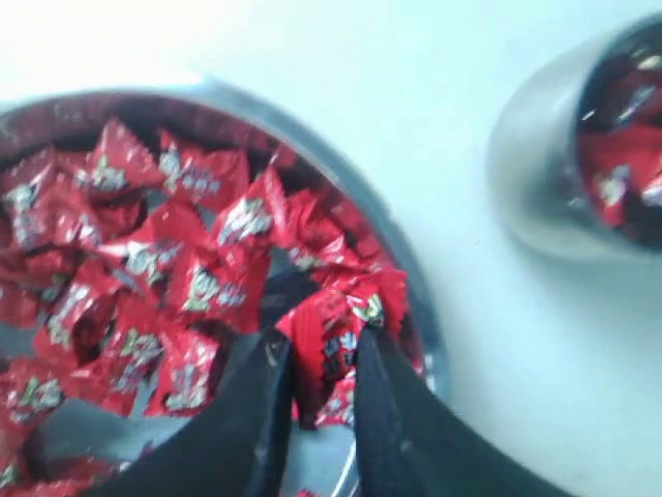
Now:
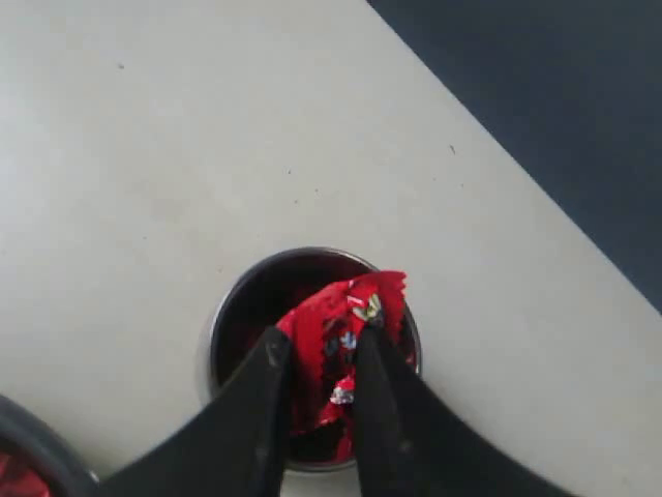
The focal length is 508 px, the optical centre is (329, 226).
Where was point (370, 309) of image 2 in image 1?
moved
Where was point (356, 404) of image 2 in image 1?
on the gripper
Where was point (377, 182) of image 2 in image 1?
out of view
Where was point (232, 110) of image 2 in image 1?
out of view
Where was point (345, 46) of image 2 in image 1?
out of view
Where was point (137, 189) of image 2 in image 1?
out of view
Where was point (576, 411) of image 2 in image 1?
out of view
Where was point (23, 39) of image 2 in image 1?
out of view
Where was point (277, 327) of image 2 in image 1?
on the gripper
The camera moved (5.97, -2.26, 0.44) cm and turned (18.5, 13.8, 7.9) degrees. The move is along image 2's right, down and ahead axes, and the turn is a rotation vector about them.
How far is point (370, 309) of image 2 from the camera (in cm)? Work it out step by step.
Match in image 1: it moved, so can't triangulate
Depth by eye ≈ 11.0 cm
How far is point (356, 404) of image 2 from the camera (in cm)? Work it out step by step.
Match in image 1: it moves with the camera, so can't triangulate
Depth by eye ≈ 10.8 cm
